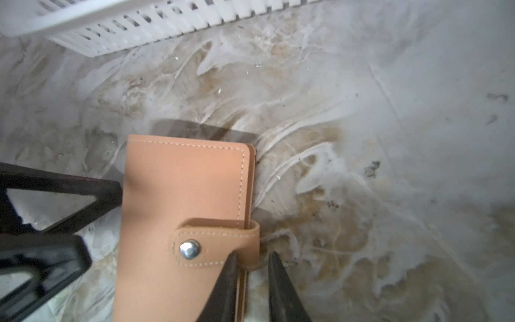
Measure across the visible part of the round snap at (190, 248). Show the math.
True size ≈ 1.1 cm
Edge pixels: (182, 255), (198, 243)
Size in pixels = √((198 - 182)² + (255 - 243)²) = 20 px
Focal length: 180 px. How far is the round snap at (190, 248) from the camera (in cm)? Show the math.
Depth = focal length × true size / size in pixels = 180 × 1.1 / 20 = 9.9 cm
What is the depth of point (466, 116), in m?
0.082
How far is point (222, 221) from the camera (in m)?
0.096
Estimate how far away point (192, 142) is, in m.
0.098
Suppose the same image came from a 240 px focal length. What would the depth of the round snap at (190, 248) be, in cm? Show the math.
Depth = focal length × true size / size in pixels = 240 × 1.1 / 20 = 13.2 cm
